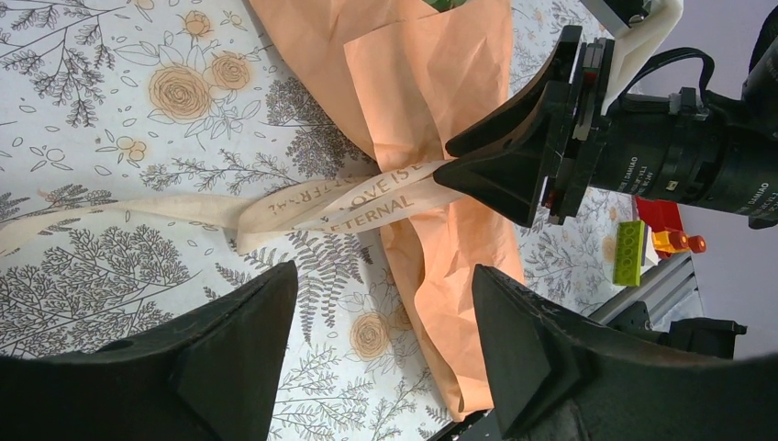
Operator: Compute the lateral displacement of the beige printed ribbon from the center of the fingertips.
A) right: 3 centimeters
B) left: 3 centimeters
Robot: B
